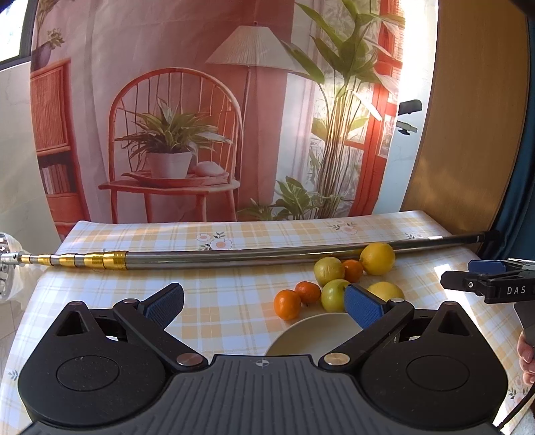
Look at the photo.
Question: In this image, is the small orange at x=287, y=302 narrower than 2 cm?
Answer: No.

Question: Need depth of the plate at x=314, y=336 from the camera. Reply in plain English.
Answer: Measured from the camera, the plate at x=314, y=336 is 27 cm away.

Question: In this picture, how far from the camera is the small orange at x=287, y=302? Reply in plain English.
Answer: The z-distance from the camera to the small orange at x=287, y=302 is 30 cm.

